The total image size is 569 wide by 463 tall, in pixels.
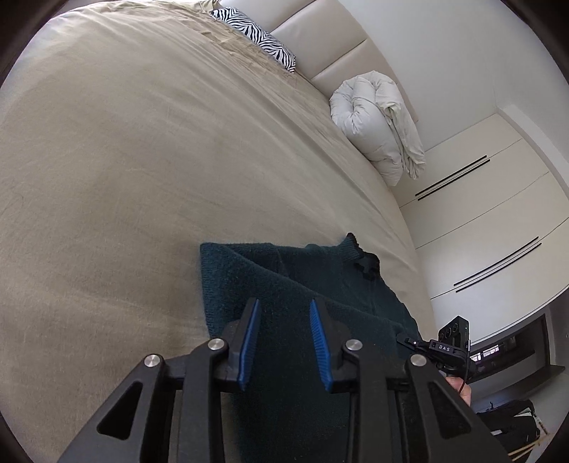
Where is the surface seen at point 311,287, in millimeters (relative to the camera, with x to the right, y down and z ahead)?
(25, 43, 212)

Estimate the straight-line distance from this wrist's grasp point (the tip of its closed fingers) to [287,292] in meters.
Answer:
0.041

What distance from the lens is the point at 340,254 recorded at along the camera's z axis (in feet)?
0.940

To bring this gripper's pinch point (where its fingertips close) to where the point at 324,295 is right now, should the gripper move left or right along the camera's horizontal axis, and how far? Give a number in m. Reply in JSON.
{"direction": "right", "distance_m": 0.040}

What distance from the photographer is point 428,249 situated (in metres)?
1.704

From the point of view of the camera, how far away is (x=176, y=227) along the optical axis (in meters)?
0.126

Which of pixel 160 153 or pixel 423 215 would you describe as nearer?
pixel 160 153

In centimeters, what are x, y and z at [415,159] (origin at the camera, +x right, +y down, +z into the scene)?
(79.8, -52.0, 110.8)

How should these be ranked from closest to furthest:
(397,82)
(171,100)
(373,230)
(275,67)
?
(171,100) < (373,230) < (275,67) < (397,82)

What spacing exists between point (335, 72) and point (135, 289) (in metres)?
1.722

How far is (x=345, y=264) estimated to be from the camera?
286mm

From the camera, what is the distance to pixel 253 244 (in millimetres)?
172

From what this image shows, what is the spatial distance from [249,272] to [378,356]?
0.104 meters

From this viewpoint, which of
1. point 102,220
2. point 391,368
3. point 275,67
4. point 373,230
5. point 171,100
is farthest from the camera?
point 275,67

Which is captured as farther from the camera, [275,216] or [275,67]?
[275,67]

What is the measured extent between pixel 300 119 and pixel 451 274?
1768 millimetres

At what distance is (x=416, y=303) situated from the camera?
62.8 centimetres

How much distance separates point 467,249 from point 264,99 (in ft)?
6.363

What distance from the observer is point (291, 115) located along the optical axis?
462 millimetres

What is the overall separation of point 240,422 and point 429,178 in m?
2.495

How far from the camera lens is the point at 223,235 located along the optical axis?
6.14 inches

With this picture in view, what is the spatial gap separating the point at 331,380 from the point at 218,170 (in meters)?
0.179

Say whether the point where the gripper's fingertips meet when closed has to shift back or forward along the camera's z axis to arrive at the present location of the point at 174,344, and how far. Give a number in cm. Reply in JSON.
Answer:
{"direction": "back", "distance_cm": 3.7}

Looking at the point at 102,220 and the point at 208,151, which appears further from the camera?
the point at 208,151

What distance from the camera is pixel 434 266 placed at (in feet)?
5.272

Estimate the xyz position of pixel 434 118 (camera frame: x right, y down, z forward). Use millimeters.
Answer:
(1524, -1280, 1583)

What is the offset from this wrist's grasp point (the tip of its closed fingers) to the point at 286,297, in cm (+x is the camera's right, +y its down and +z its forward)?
(0.0, 0.8, 3.8)
